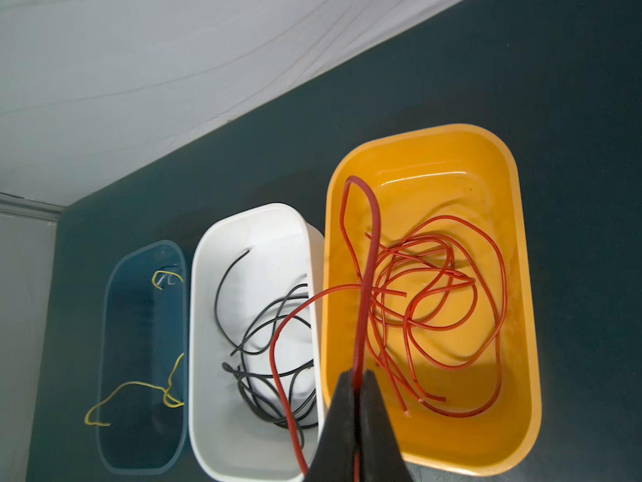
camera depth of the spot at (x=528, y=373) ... 16.9 centimetres.
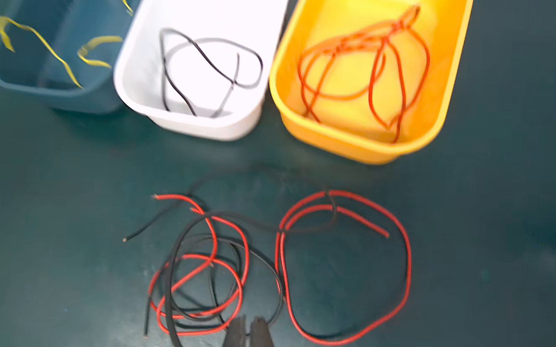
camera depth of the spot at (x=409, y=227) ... 31.0 centimetres.
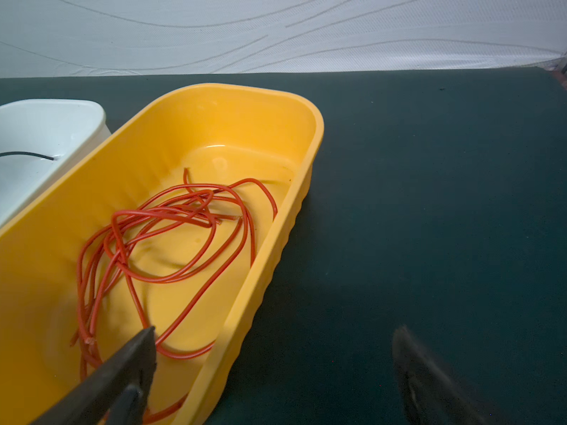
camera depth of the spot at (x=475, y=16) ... 30.4 centimetres.
